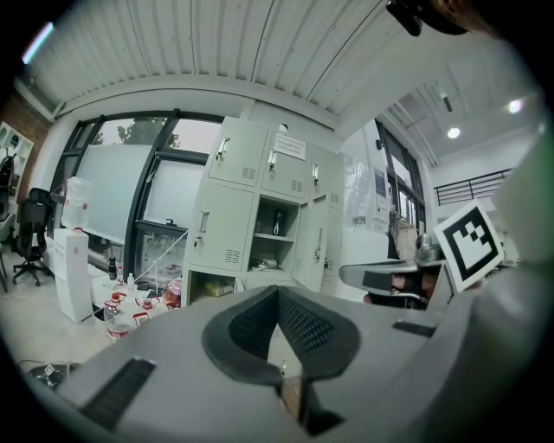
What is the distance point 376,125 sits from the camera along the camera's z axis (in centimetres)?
202.2

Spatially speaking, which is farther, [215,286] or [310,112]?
[310,112]

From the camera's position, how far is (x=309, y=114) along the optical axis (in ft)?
4.53

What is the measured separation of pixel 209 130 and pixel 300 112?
1.19 meters

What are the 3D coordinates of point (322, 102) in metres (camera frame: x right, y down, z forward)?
(0.611, -1.552, 1.309)

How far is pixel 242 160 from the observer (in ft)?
2.26

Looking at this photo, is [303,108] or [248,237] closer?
[248,237]

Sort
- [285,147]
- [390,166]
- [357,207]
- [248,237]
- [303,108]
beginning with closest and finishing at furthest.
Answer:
1. [248,237]
2. [285,147]
3. [357,207]
4. [303,108]
5. [390,166]

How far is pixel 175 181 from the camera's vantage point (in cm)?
121.0

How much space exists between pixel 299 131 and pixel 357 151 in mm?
984

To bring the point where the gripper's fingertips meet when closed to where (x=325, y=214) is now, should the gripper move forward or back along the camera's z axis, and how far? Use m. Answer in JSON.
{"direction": "forward", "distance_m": 0.425}

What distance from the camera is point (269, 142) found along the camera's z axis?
0.75 meters

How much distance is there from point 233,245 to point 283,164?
21.46 inches

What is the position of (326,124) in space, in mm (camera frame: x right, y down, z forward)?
(688, -1306, 1461)

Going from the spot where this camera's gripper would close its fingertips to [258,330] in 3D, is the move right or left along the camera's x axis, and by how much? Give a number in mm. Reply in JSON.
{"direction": "left", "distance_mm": 20}

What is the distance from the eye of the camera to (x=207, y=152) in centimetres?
134.7

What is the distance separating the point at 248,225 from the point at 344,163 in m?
0.96

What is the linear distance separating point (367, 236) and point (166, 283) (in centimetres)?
207.2

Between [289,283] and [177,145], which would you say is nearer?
[289,283]

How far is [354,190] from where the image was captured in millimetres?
1009

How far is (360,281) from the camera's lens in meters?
0.13

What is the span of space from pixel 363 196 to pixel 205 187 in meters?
1.23

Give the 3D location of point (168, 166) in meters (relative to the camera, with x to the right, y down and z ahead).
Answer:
(-1.233, -0.630, 1.198)

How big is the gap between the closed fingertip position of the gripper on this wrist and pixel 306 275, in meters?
0.52

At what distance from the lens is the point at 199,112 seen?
1.32m

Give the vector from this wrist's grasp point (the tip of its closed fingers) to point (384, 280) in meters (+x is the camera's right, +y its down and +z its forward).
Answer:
(0.110, 0.011, 0.000)

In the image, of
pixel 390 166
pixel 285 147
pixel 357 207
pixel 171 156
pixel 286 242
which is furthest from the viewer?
pixel 390 166
